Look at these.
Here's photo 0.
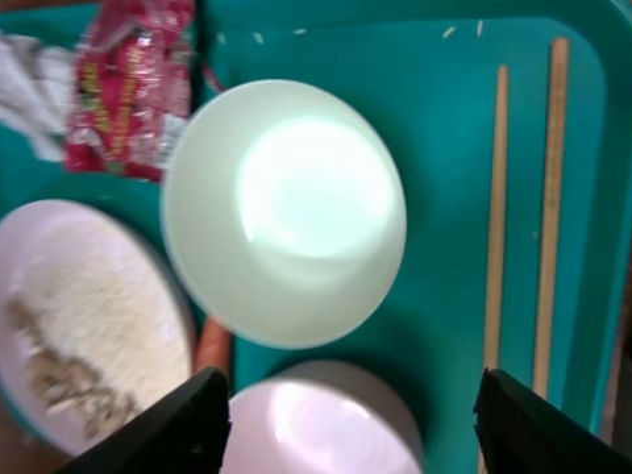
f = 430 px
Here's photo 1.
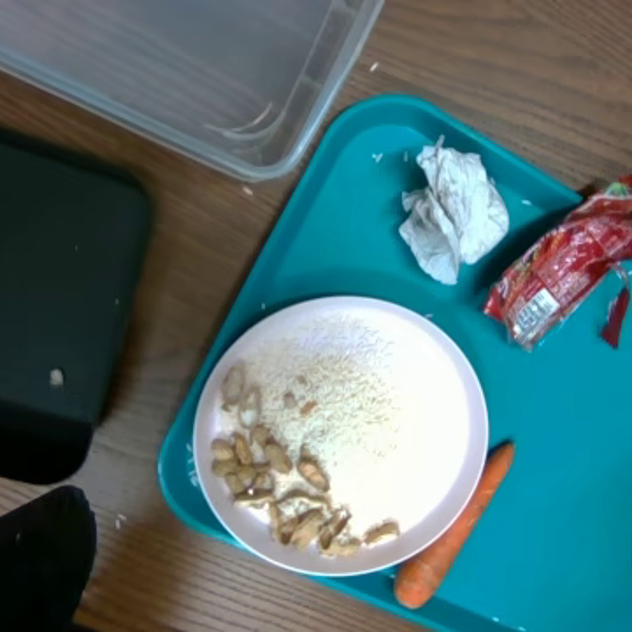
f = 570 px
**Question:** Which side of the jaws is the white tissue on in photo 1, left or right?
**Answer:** Right

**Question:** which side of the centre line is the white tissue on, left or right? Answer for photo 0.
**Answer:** Left

